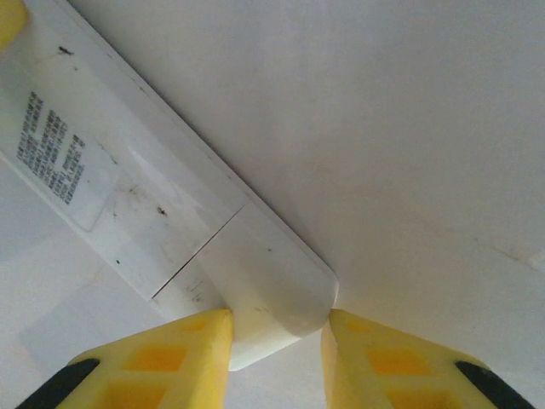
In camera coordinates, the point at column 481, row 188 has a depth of 7 centimetres.
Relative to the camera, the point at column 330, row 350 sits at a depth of 8 centimetres.
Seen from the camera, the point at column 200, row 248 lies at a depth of 8 centimetres.
